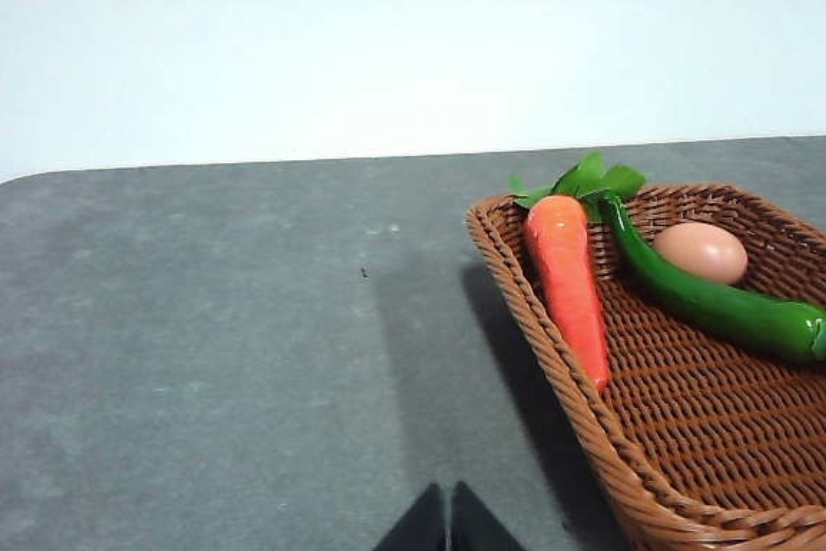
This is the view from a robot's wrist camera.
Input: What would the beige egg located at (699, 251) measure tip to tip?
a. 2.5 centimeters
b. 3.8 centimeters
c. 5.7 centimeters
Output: c.
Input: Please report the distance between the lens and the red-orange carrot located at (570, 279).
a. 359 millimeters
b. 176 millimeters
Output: a.
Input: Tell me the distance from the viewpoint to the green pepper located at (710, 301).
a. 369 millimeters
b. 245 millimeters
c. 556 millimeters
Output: a.
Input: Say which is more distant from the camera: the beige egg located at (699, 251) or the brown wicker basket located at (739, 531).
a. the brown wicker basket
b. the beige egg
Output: b.
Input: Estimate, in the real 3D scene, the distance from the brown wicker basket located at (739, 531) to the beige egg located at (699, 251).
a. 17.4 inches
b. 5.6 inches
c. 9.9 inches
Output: c.
